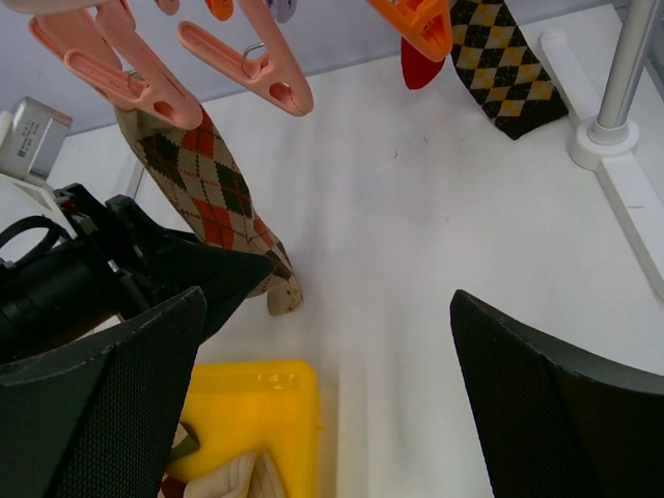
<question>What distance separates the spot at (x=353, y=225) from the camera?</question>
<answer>Approx. 475 millimetres</answer>
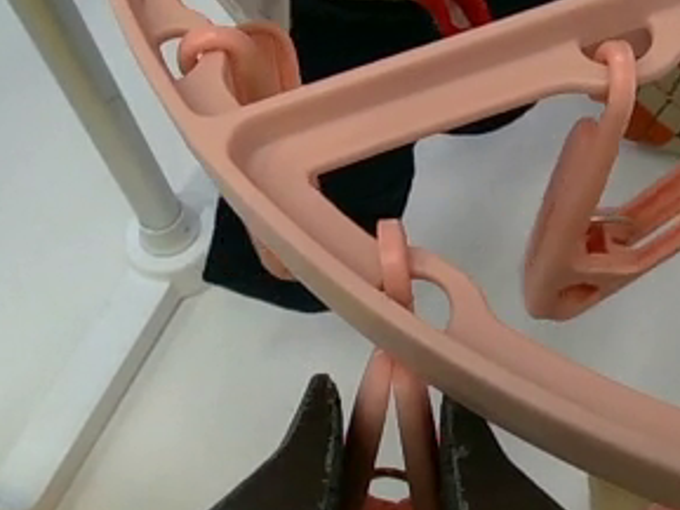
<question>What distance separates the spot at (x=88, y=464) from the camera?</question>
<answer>Approx. 497 millimetres</answer>
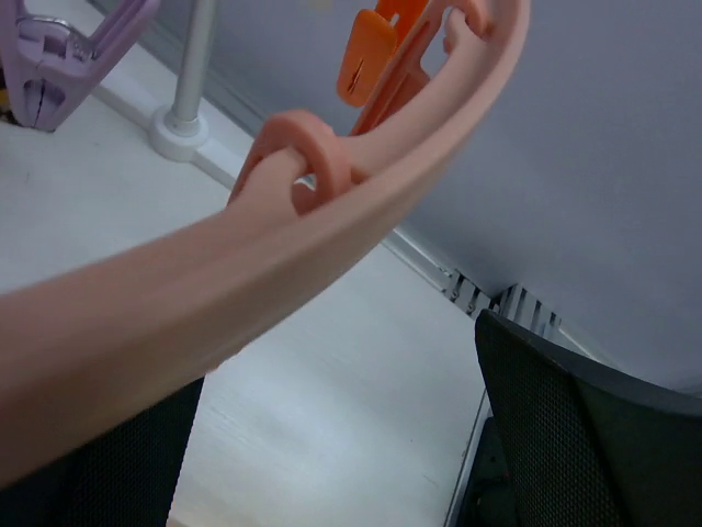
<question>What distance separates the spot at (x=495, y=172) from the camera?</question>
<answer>Approx. 532 millimetres</answer>
